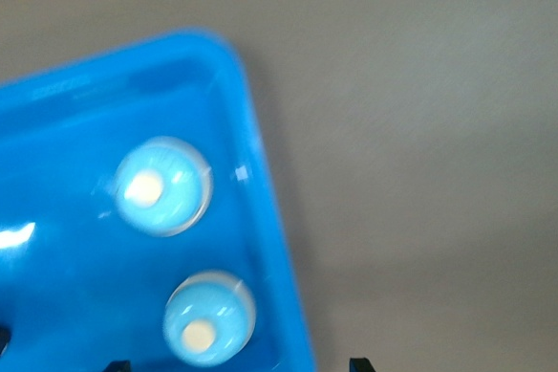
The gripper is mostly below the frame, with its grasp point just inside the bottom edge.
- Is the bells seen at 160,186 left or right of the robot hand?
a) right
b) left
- b)
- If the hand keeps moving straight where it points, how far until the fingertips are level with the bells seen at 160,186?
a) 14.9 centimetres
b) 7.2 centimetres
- b)
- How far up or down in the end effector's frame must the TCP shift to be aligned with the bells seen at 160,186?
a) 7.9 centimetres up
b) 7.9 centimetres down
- a)
